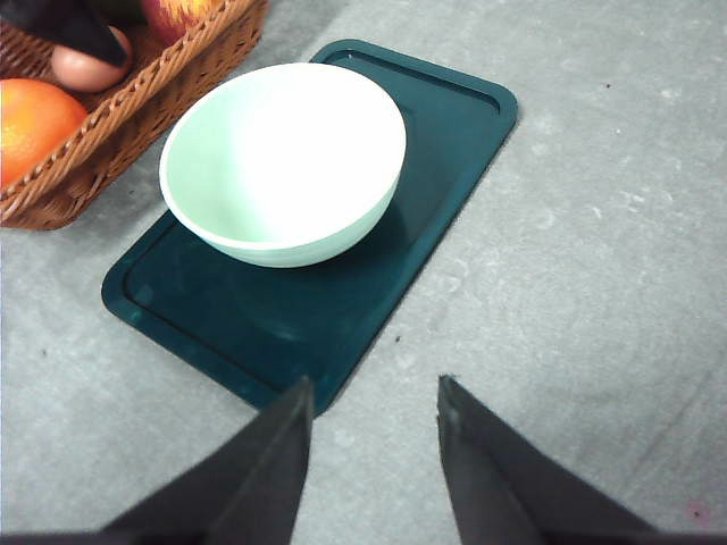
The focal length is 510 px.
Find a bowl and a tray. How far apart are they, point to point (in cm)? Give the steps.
Bowl: pixel (281, 165), depth ≈ 33.0 cm
Tray: pixel (258, 328), depth ≈ 29.1 cm
Difference across the image ≈ 10.1 cm
Depth difference = 33.0 - 29.1 = 3.9 cm
Total distance = √(difference across the image² + depth difference²) = √(10.1² + 3.9²) = 10.8 cm
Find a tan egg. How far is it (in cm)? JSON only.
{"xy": [82, 73], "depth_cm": 37.0}
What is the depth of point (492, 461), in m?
0.08
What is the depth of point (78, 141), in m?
0.29
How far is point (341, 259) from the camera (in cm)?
30.9
